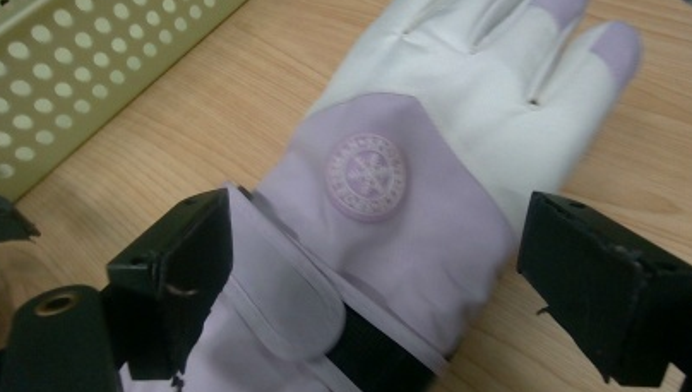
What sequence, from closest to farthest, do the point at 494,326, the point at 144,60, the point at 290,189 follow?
the point at 290,189
the point at 494,326
the point at 144,60

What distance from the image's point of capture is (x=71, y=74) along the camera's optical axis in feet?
0.738

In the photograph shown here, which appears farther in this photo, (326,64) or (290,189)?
(326,64)

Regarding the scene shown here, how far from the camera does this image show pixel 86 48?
225 mm

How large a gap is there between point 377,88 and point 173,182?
152 millimetres

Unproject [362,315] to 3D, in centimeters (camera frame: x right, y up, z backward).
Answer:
(0.5, -3.6, -11.1)

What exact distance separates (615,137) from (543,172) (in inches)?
4.28

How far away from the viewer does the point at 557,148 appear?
0.123 m

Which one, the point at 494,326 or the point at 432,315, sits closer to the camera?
the point at 432,315

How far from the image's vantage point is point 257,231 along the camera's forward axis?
0.128 m

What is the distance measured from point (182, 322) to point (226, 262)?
24mm

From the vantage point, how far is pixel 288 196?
5.33 inches

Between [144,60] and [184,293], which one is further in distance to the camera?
[144,60]

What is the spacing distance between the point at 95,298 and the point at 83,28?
0.228m

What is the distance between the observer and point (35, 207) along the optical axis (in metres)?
0.234

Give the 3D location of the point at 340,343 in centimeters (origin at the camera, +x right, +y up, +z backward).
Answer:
(-0.2, -4.4, -11.2)

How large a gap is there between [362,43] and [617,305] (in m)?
0.134

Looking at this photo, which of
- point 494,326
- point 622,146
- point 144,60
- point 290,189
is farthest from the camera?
point 144,60

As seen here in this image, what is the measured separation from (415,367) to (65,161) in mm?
265

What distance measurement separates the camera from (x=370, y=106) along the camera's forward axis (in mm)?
131

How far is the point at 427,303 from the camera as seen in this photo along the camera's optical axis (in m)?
0.110

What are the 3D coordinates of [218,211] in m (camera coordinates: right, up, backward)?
(-0.030, -0.004, -0.088)

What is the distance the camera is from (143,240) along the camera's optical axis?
0.229ft
